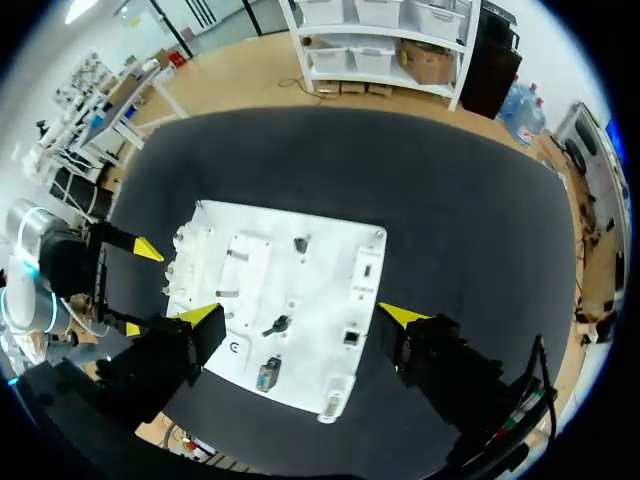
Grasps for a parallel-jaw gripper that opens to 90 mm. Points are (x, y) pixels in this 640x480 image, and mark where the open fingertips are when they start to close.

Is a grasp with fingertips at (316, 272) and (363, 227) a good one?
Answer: No

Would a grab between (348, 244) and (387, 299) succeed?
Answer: Yes

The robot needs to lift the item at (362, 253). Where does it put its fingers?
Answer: [[345, 269], [387, 277]]

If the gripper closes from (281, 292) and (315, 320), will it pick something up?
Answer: No

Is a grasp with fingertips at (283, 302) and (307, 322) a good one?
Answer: No

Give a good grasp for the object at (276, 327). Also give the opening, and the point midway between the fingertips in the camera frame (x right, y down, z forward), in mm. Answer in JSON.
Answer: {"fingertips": [[270, 317], [292, 337]], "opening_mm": 36, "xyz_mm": [-32, 111, 232]}

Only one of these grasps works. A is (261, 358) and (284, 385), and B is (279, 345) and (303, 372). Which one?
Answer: A

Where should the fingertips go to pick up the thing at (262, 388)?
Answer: [[259, 366], [287, 376]]

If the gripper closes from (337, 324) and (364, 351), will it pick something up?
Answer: Yes

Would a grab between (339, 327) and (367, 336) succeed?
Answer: Yes

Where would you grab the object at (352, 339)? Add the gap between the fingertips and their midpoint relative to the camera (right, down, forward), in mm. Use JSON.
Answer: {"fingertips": [[335, 332], [368, 341]], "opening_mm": 41, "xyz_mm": [49, 117, 218]}

